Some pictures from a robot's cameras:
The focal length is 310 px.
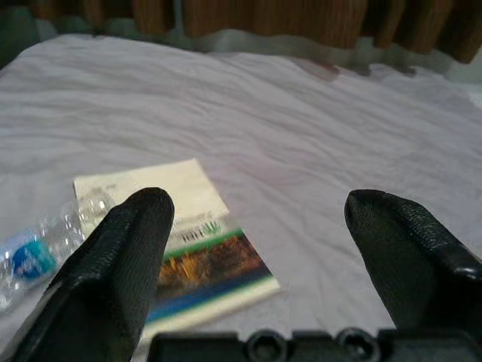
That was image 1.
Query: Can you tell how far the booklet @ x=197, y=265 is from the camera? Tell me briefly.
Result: The booklet @ x=197, y=265 appears at a camera distance of 36.1 centimetres.
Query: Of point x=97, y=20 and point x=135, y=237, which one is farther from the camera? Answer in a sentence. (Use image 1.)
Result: Measured from the camera, the farther of point x=135, y=237 and point x=97, y=20 is point x=97, y=20.
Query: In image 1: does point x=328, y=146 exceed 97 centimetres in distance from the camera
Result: no
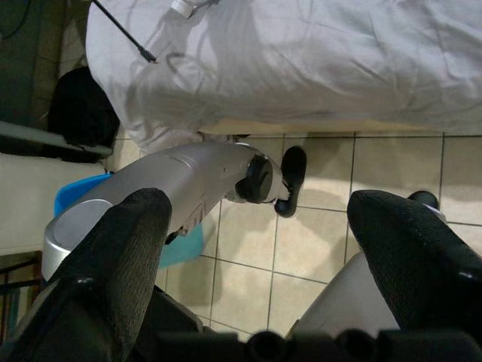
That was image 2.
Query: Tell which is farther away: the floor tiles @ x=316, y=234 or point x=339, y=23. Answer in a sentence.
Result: Between the floor tiles @ x=316, y=234 and point x=339, y=23, the greater distance from the camera belongs to the floor tiles @ x=316, y=234.
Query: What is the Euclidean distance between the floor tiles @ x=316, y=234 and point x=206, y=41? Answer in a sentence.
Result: A straight line from the floor tiles @ x=316, y=234 to point x=206, y=41 would be 52.0 centimetres long.
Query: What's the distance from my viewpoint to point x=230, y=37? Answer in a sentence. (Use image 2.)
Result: The estimated depth of point x=230, y=37 from the camera is 36.4 centimetres.
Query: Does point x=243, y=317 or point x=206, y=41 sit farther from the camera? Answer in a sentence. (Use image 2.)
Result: Of point x=243, y=317 and point x=206, y=41, the more remote from the camera is point x=243, y=317.
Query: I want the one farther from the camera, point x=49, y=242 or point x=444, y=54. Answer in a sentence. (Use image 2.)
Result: Of point x=49, y=242 and point x=444, y=54, the camera is farther from point x=444, y=54.
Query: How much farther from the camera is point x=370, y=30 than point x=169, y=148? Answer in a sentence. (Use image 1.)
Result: Behind point x=169, y=148, at a greater camera distance, sits point x=370, y=30, by 36.8 centimetres.
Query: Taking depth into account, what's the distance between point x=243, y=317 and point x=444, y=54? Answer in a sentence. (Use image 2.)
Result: The real-world distance between point x=243, y=317 and point x=444, y=54 is approximately 76.3 centimetres.
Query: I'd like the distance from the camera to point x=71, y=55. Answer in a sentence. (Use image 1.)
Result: From where the picture was taken, point x=71, y=55 is about 80.7 centimetres away.
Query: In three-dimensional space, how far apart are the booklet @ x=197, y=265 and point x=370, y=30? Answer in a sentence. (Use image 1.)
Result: The Euclidean distance from the booklet @ x=197, y=265 to point x=370, y=30 measures 89.0 centimetres.
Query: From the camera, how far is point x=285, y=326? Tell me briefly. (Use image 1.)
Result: Point x=285, y=326 appears at a camera distance of 31.9 centimetres.
